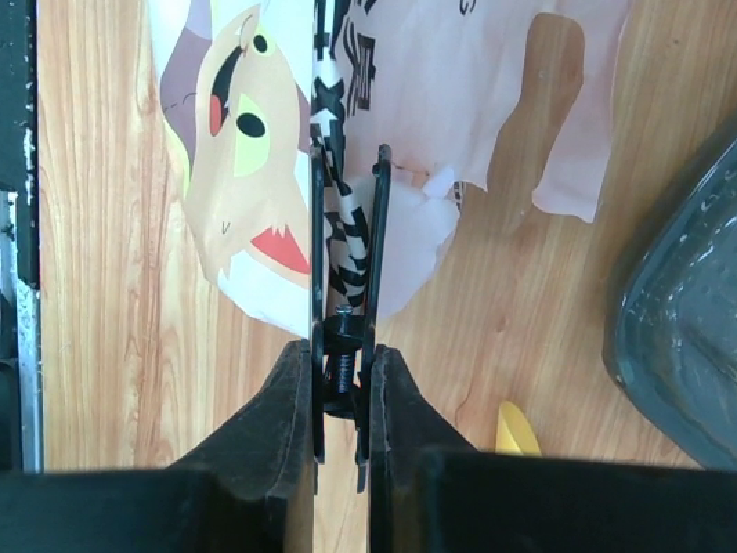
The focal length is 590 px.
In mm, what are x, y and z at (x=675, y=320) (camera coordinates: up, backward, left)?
(-18, -254, -128)

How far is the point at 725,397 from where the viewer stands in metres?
0.258

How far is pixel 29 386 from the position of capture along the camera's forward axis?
34.3cm

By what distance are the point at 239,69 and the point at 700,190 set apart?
19.2 cm

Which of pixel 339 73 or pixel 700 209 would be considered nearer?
pixel 339 73

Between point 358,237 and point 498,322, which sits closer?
point 358,237

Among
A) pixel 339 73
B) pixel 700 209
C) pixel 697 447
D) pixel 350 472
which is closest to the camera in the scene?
pixel 339 73

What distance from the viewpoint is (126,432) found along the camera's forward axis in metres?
0.354

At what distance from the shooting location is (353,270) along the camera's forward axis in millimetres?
140

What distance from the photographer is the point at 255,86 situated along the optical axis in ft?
0.614

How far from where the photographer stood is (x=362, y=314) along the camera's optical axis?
5.57 inches

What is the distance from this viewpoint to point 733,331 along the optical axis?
0.259 meters

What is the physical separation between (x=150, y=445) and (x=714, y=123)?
1.186 feet

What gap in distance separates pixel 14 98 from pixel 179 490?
323mm

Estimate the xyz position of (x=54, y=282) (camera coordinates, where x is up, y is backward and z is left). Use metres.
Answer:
(-0.003, -0.325, 0.177)

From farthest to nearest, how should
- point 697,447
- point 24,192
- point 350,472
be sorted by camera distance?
point 350,472
point 24,192
point 697,447

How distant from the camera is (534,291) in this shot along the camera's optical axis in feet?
1.089

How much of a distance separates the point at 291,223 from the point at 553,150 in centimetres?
18.1

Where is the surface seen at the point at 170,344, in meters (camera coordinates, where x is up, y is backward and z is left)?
(-0.040, -0.337, 0.115)

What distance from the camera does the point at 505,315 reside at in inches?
13.23

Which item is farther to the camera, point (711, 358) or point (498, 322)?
point (498, 322)

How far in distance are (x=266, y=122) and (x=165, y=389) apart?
0.216 m

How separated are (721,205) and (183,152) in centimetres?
21.6
